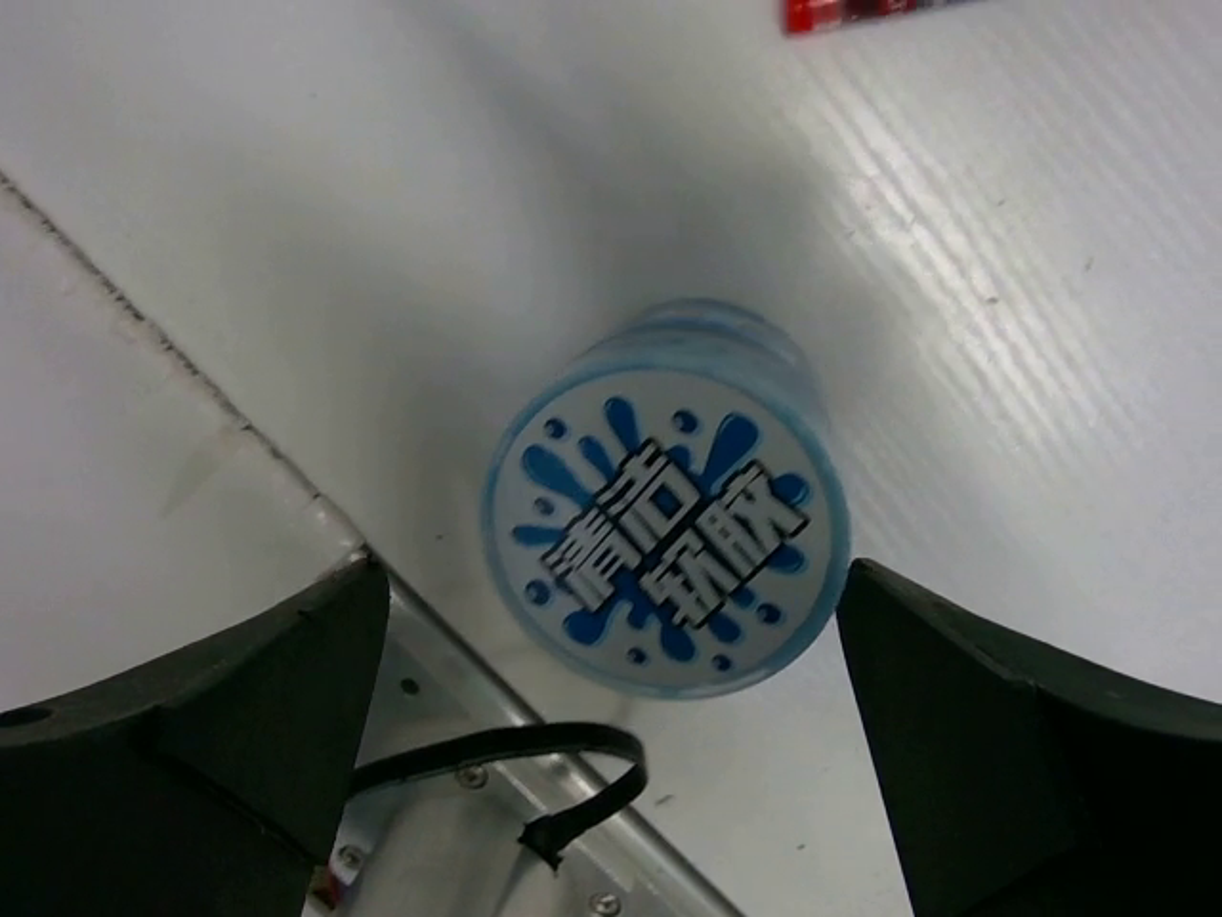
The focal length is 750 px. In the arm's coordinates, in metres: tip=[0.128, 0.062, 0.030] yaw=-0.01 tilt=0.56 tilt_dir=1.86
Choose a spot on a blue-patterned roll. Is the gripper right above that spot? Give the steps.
Blue-patterned roll: at (665, 507)
Going straight down, the gripper lands at: (610, 577)
Gap right in the image ≈ 0.013 m
Gap up in the image ≈ 0.022 m
Image right, in the arm's axes = (cos(yaw), sin(yaw)) = (cos(-0.01), sin(-0.01)) = (1.000, -0.010)
Image up, in the arm's axes = (-sin(yaw), cos(yaw)) = (0.010, 1.000)
Move = gap right × image right + gap up × image up = 0.013 × (1.000, -0.010) + 0.022 × (0.010, 1.000) = (0.013, 0.022) m
Target = tip + move = (0.128, 0.062) + (0.013, 0.022) = (0.141, 0.084) m
Length of the move = √(0.013² + 0.022²) = 0.026 m
Lined up (within 0.02 m)? 0.026 ≥ 0.02, so no
